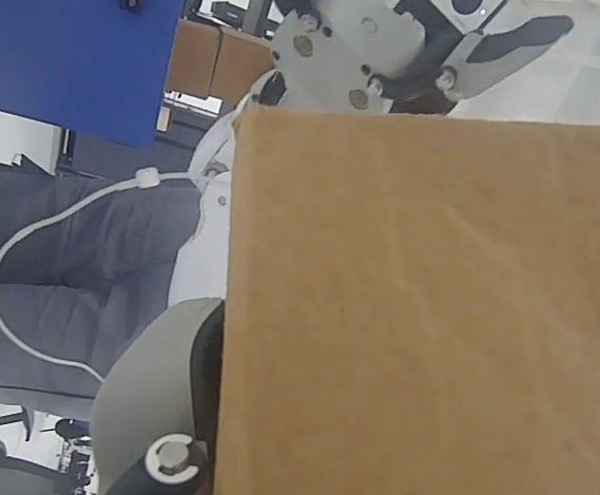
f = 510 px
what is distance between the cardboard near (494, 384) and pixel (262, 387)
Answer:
It comes to 3.5 cm.
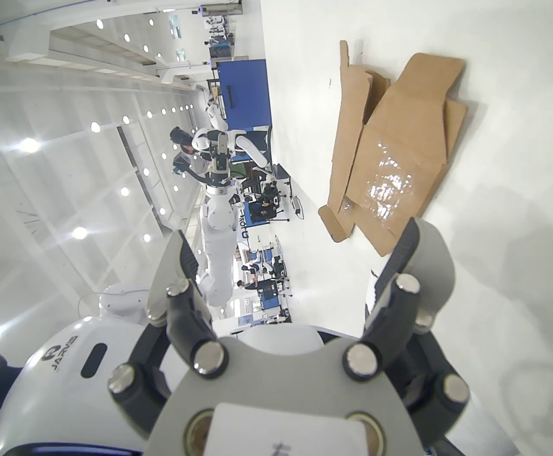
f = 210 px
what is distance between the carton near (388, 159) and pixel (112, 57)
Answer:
It comes to 719.9 cm.
